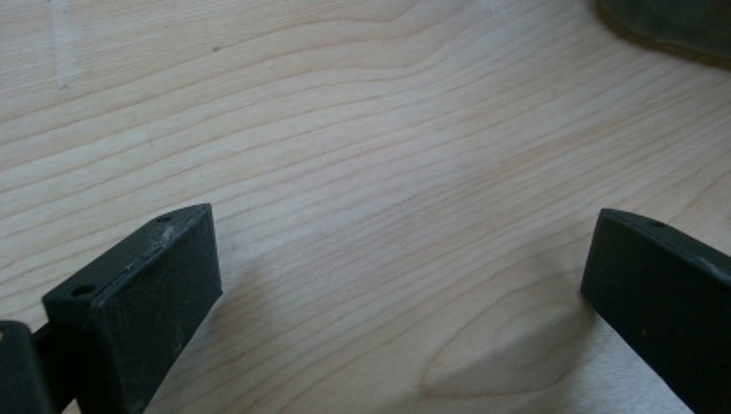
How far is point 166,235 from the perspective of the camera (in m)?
0.07

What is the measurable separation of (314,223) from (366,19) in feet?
0.29

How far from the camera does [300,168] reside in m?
0.12

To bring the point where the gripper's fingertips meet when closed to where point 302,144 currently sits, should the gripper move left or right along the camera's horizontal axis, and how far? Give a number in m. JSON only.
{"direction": "left", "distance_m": 0.030}

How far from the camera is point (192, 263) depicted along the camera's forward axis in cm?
7.7

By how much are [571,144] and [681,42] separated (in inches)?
2.57

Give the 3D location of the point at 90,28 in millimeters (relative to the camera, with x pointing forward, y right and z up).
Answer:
(146, -109, 71)

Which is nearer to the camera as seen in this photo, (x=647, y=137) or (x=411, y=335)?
(x=411, y=335)

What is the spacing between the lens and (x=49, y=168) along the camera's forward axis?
119 mm

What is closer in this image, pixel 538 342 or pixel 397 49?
pixel 538 342

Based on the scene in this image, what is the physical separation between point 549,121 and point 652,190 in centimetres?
3.6

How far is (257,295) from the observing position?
0.328ft

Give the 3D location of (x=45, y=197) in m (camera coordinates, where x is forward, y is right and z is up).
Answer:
(0.114, -0.098, 0.003)

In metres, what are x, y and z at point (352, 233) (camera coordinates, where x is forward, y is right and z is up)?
(0.107, -0.004, -0.007)

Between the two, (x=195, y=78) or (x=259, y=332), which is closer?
(x=259, y=332)

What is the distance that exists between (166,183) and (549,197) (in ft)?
0.38

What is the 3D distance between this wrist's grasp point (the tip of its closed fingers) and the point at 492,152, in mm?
39

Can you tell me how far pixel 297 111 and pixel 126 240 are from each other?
7.1 cm

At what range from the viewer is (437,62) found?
13.4 cm

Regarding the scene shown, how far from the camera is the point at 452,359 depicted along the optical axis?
0.09m

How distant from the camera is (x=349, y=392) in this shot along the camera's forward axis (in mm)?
89

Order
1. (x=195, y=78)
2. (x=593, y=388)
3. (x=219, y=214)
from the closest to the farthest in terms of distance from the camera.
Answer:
1. (x=593, y=388)
2. (x=219, y=214)
3. (x=195, y=78)

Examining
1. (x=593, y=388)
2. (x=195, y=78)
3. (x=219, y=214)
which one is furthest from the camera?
(x=195, y=78)

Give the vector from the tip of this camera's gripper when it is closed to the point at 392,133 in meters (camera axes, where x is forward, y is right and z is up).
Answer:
(0.008, -0.001, 0.031)

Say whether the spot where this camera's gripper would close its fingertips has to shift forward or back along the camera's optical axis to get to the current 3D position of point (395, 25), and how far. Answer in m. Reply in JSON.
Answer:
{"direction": "forward", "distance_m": 0.030}

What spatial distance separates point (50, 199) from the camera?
4.48 inches
